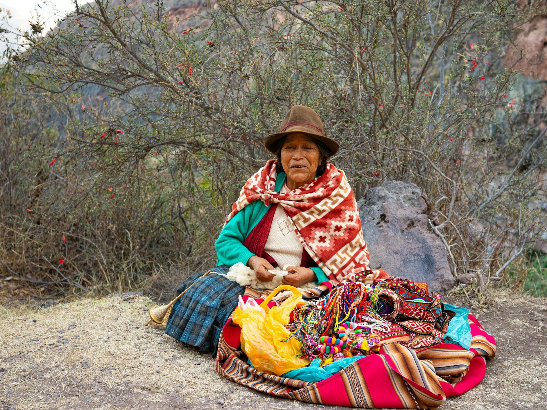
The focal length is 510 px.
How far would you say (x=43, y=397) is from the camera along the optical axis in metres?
2.54

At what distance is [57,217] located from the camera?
17.9 feet

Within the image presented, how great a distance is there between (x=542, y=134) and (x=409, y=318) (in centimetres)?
350

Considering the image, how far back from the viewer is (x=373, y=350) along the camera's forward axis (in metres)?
2.75

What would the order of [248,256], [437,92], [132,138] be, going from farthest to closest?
[437,92], [132,138], [248,256]

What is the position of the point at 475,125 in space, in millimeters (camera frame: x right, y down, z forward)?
(2278, -897, 5710)

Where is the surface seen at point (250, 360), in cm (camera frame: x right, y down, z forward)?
(-13, 87, 281)

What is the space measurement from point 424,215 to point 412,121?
898 millimetres

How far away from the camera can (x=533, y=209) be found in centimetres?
523

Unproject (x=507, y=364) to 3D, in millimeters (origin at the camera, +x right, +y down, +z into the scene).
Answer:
(1466, 999, 3172)

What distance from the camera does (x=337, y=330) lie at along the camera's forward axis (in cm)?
289

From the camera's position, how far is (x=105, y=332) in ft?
11.9

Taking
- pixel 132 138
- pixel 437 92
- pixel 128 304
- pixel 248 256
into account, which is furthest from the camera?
pixel 437 92

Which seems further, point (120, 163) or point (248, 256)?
point (120, 163)

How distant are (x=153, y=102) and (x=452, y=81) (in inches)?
133

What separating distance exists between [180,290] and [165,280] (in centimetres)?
142

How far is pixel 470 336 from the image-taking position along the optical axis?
3.12 m

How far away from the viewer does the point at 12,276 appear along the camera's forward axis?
18.2 feet

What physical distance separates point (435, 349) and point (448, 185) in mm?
2540

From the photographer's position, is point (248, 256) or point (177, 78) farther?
point (177, 78)

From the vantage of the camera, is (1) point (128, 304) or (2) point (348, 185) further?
(1) point (128, 304)

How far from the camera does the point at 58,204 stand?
5.72m

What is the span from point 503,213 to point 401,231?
1809 mm
